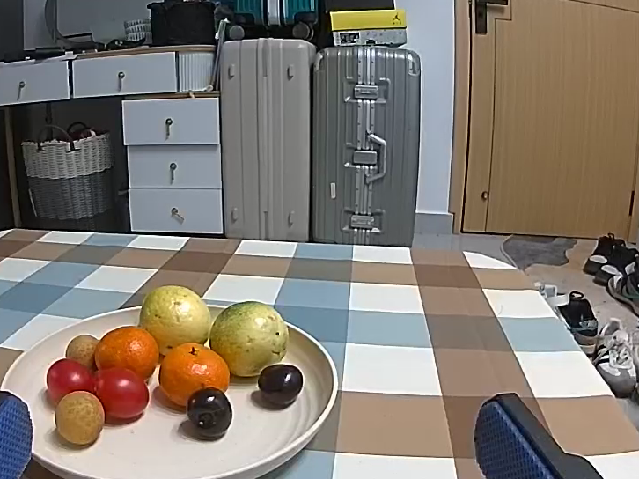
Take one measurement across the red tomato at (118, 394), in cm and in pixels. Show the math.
Real size: about 3.1 cm
Edges: (94, 394), (148, 394)
Size in pixels = 148 - 94 = 54 px
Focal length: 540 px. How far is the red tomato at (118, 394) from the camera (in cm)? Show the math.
Depth = focal length * real size / size in pixels = 540 * 3.1 / 54 = 31.0 cm
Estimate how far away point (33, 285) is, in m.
0.52
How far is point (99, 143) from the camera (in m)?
1.98
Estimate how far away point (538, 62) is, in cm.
198.9
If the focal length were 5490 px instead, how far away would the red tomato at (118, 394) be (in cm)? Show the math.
Depth = focal length * real size / size in pixels = 5490 * 3.1 / 54 = 315.2 cm
